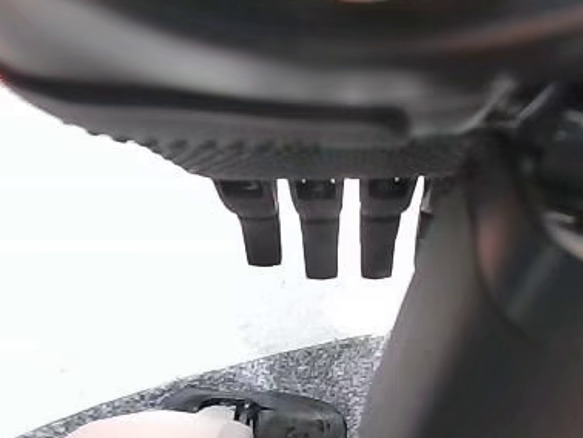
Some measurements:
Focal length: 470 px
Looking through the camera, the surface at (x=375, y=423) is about 7.5 cm away.
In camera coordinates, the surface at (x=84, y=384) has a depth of 51.4 cm.
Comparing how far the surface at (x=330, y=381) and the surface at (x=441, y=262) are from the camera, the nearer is the surface at (x=441, y=262).
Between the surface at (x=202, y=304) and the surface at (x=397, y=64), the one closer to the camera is the surface at (x=397, y=64).
